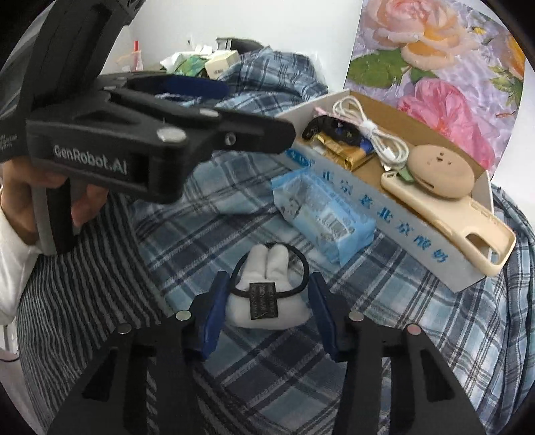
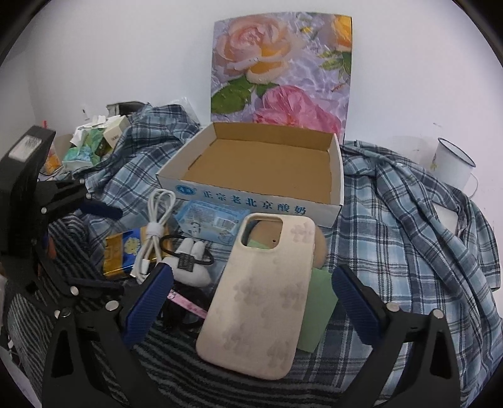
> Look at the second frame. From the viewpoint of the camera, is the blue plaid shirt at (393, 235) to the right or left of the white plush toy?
right
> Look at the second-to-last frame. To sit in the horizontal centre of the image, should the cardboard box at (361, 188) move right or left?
left
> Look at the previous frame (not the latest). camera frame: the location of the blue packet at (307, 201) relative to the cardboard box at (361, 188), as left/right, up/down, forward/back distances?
left by 4.1 centimeters / down by 1.1 centimeters / forward by 0.3 centimeters
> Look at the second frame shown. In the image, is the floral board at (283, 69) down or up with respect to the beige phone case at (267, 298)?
up
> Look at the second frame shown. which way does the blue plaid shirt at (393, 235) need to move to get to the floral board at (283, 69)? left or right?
left
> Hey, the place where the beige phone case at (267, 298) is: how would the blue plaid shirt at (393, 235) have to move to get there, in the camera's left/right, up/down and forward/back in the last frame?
left by 16.1 centimeters / down by 3.4 centimeters / back by 5.4 centimeters
